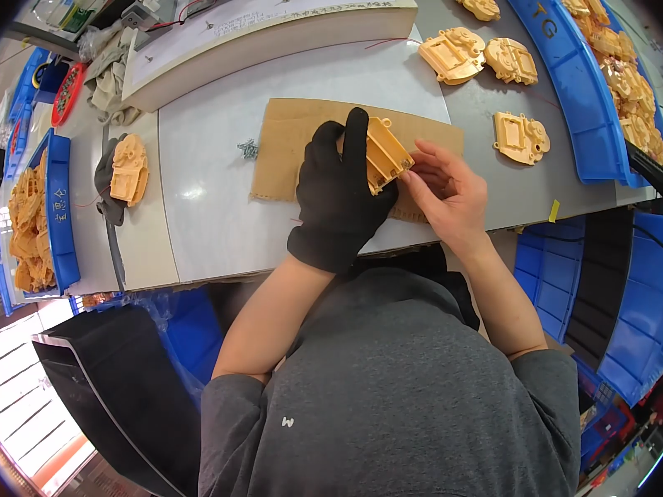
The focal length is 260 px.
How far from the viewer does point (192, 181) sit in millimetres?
294

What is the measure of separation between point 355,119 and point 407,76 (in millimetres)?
134

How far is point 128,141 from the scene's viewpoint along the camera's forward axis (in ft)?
0.83

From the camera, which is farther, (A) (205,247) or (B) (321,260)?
(A) (205,247)

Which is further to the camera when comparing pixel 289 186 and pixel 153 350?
pixel 153 350

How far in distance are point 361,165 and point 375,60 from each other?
0.17 meters

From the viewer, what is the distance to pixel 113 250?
32.0 centimetres

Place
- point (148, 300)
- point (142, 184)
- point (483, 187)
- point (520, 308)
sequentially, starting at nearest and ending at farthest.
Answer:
point (483, 187) → point (520, 308) → point (142, 184) → point (148, 300)

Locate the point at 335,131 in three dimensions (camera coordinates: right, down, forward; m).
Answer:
(0.003, -0.106, 0.212)

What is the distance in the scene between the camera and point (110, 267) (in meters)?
0.32

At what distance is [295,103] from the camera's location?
26.6 centimetres

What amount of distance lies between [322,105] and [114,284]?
0.45m

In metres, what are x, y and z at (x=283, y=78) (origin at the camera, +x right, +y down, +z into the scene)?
(-0.061, -0.217, 0.267)

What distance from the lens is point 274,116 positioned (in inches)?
10.66

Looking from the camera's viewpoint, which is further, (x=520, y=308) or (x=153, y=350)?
(x=153, y=350)

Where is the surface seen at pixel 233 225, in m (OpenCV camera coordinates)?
(-0.122, -0.029, 0.298)

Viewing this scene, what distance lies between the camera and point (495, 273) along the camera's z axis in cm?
23.7

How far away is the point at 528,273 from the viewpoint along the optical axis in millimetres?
912

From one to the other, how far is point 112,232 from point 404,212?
0.46m

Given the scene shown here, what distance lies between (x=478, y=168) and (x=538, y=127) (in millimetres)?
127

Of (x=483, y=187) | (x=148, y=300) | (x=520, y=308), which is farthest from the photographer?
(x=148, y=300)

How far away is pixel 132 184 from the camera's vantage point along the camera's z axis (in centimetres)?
26.8

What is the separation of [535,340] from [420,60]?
39.7 centimetres
